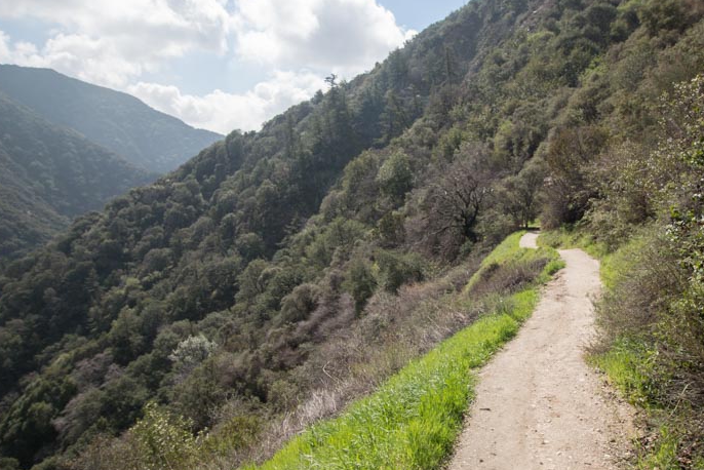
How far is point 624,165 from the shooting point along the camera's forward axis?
12837 mm

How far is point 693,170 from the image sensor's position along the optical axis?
6.12 m

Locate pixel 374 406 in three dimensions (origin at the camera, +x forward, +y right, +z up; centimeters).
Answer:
(556, 37, -252)

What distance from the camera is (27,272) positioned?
270ft

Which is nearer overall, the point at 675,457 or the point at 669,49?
the point at 675,457

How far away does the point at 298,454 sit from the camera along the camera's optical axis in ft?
17.1

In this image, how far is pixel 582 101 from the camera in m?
32.5

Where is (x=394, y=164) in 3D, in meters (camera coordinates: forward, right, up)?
(54.53, 6.49, 9.54)

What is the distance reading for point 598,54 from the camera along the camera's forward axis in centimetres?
4820

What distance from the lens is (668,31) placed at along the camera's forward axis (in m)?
28.4

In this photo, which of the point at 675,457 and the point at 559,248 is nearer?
the point at 675,457

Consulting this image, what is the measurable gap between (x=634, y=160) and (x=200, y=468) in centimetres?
1452

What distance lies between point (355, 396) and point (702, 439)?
5.89 metres

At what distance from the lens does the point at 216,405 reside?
32.1m

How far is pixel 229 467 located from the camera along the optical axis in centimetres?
717

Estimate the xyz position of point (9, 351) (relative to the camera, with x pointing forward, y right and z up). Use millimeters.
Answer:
(67750, -50857, -18223)

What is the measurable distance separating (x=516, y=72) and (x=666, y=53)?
5283cm

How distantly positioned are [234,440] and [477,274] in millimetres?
11172

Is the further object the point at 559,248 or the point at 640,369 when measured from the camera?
the point at 559,248

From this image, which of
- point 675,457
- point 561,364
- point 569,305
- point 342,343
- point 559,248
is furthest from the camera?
point 342,343

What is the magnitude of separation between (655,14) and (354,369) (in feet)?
135

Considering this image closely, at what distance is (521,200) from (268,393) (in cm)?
2251

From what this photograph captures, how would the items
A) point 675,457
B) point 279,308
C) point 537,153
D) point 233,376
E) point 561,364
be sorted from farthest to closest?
point 279,308 → point 233,376 → point 537,153 → point 561,364 → point 675,457
